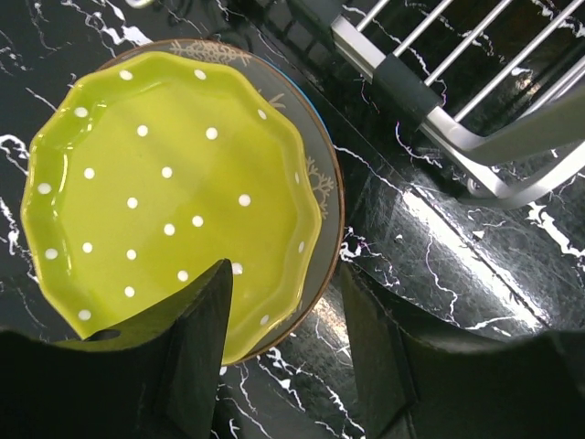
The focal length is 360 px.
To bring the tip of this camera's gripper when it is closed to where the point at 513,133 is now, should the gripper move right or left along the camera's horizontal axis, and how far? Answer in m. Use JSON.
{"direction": "right", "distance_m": 0.065}

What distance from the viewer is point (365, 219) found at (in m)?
0.239

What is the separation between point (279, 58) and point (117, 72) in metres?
0.103

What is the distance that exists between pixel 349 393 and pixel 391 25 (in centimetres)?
25.0

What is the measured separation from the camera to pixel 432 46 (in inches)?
8.71

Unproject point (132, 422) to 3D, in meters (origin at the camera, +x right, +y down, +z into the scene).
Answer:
(-0.028, 0.035, 0.061)

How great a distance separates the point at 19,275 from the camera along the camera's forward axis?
0.299 m

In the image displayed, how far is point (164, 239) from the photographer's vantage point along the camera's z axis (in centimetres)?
23.1

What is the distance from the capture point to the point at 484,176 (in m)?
0.158

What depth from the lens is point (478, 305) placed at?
9.05 inches

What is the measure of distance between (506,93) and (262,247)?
0.580 ft

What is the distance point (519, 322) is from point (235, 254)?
18.7cm

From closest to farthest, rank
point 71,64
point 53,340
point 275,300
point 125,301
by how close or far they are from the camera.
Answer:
point 275,300 → point 125,301 → point 71,64 → point 53,340

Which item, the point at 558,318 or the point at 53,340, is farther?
the point at 53,340

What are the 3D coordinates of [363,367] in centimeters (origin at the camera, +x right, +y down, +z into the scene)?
(2.1, 4.4, 10.7)

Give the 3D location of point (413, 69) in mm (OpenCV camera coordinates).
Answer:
(76, -97, 225)

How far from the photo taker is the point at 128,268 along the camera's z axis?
237mm

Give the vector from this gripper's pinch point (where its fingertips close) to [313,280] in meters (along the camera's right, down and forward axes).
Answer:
(0.013, 0.015, 0.065)

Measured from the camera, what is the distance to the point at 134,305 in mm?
238

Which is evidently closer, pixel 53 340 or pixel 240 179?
pixel 240 179

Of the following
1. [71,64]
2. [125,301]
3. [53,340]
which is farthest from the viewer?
[53,340]

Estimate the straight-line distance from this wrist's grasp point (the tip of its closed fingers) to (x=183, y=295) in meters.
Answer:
0.056

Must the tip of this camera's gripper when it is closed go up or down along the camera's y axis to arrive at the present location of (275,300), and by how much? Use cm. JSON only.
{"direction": "down", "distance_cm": 2.8}

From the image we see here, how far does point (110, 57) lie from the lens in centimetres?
26.5

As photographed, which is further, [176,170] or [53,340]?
[53,340]

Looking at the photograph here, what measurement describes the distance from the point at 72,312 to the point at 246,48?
21.2 centimetres

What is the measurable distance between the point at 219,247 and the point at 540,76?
0.221 metres
